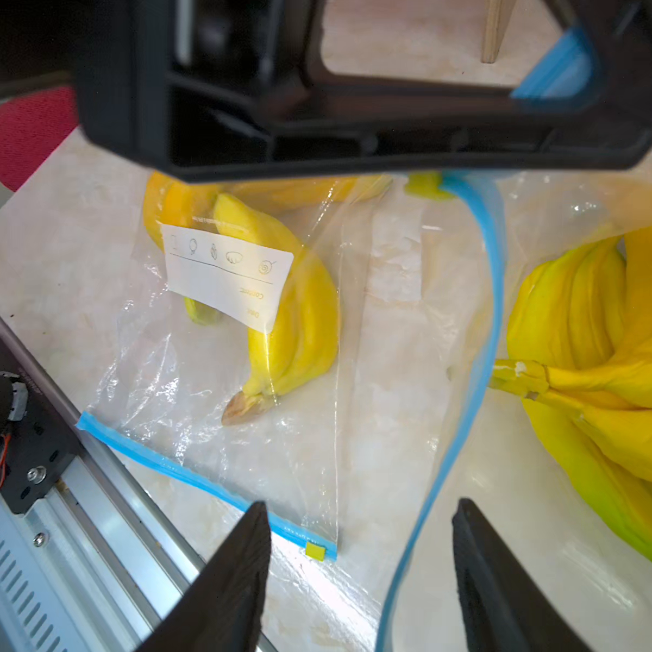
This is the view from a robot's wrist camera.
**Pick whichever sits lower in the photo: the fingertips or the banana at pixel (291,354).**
The fingertips

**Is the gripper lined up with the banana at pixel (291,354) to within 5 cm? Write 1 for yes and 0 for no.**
0

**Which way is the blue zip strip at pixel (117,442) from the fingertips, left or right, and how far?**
Left: 21.4 cm

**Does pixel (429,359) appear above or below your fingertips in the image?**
Above

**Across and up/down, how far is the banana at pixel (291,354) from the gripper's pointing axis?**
Left: 5.0 cm / down: 5.5 cm

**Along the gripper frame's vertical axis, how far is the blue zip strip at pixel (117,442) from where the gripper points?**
Down: 15.0 cm

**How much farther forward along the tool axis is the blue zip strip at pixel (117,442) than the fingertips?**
Approx. 17.6 cm

